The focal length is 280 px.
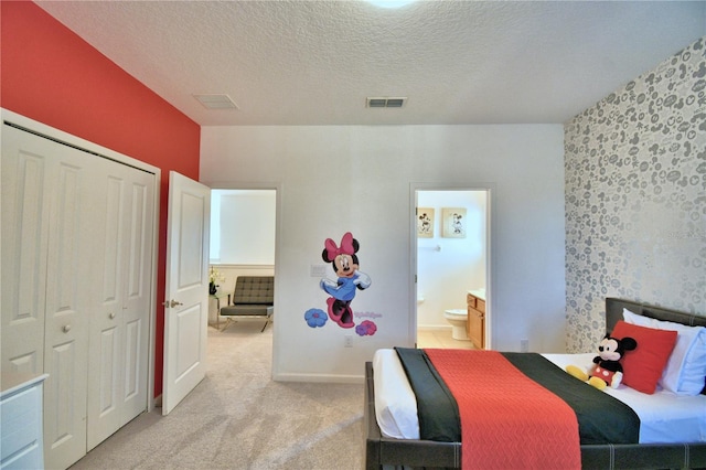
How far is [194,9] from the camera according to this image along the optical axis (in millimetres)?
1530

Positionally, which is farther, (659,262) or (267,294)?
(267,294)

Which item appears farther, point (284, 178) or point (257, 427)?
point (284, 178)

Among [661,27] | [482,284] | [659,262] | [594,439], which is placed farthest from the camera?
[482,284]

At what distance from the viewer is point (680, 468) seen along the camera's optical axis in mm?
1415

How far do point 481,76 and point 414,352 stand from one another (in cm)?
212

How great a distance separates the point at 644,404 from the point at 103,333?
3281mm

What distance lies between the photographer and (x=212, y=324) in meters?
4.89

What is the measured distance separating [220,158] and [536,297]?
3630mm

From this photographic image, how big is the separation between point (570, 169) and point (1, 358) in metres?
4.32

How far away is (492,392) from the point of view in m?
1.56

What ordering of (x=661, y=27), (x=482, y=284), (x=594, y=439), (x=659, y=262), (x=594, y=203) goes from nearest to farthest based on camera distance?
(x=594, y=439), (x=661, y=27), (x=659, y=262), (x=594, y=203), (x=482, y=284)

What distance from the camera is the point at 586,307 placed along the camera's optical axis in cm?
263

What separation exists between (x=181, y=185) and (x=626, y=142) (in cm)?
363

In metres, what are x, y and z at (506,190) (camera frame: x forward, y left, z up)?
(2.94, -1.59, 0.46)

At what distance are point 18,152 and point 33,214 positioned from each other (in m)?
0.32

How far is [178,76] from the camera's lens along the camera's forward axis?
84.8 inches

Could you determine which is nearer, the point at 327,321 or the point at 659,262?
the point at 659,262

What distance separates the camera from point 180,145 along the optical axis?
2.76 metres

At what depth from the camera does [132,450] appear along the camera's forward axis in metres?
1.90

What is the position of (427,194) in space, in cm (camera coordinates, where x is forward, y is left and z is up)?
(463, -121, 66)

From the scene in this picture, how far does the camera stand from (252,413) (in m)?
2.35

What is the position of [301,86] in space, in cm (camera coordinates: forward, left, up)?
(228, 41, 119)
